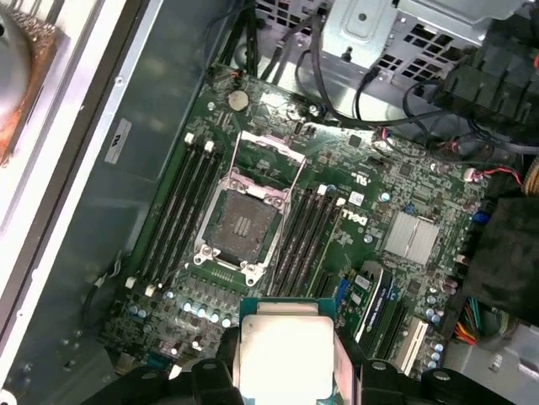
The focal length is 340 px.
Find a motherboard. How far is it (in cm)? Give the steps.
Position in the image: (278, 202)
Edge pixels: (150, 210), (435, 326)
Size in pixels = sqrt((435 - 150)**2 + (326 - 210)**2) = 308 px
Actual size ~ 30.6 cm
Distance = focal length * actual size / size in pixels = 340 * 30.6 / 308 = 33.8 cm
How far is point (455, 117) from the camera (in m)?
0.327
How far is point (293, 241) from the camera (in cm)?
33.1
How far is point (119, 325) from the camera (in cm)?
32.8
